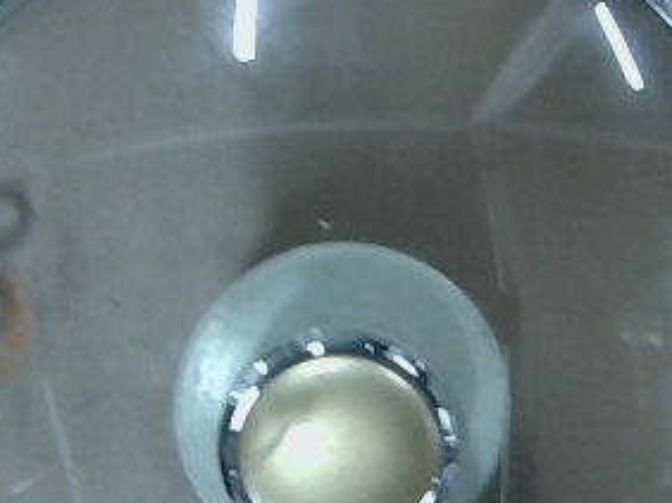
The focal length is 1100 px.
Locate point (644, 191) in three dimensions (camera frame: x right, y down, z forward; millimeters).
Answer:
(75, -14, 262)

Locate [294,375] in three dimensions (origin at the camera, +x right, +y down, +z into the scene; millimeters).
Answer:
(-8, 24, 223)

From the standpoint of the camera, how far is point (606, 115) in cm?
25.9

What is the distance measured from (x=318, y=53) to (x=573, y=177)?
2.68 inches

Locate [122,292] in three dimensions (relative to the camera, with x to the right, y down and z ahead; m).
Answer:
(-0.051, 0.009, 0.269)

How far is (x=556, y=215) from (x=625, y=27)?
0.158ft

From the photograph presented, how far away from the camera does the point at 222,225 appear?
0.266 meters

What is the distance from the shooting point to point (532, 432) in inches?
10.78

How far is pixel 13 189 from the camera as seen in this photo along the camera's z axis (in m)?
0.265

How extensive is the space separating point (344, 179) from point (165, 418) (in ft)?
0.238

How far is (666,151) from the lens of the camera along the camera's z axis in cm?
26.0

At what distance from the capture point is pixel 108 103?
0.857ft

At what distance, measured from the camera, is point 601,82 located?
0.258m

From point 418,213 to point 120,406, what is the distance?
0.086 m

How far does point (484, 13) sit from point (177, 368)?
113 millimetres

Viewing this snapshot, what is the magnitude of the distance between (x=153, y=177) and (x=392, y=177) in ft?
0.185

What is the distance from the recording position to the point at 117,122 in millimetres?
262

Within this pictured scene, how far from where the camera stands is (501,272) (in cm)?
26.7
